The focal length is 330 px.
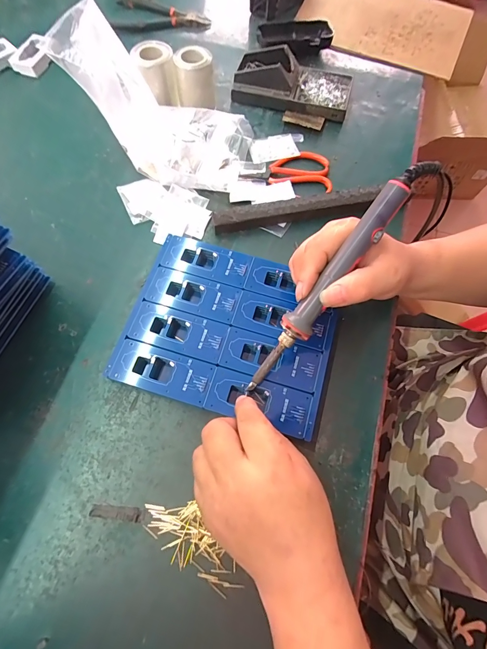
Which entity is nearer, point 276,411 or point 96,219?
point 276,411

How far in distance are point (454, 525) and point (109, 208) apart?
44.8 cm

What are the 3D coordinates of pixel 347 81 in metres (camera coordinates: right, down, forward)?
(0.148, -0.345, 0.464)

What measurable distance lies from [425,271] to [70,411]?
0.349m

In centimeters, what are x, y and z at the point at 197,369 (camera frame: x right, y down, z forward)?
(-4.2, 4.2, 29.9)

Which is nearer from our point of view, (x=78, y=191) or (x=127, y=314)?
(x=127, y=314)

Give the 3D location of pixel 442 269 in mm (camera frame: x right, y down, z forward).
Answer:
(186, -51, 304)

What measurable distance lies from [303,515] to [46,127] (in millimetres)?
537

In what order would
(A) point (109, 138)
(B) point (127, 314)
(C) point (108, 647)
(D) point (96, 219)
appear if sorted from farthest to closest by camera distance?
(A) point (109, 138) → (D) point (96, 219) → (B) point (127, 314) → (C) point (108, 647)

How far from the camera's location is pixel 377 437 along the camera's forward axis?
0.301m

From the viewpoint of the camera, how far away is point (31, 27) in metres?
0.529

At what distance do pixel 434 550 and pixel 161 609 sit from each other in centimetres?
21.4

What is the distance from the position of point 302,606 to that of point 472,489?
14.7cm

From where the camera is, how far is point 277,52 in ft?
1.460

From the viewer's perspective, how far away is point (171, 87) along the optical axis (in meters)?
0.424

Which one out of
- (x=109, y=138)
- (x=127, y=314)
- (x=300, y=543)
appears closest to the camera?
(x=300, y=543)

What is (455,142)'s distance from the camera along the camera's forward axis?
1016mm

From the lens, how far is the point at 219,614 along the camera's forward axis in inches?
9.81

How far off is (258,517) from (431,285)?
257 millimetres

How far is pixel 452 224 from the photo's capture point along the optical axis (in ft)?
5.691

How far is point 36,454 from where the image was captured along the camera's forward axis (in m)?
0.286

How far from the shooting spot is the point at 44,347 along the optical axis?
32.2cm

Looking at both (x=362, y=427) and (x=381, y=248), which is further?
(x=362, y=427)
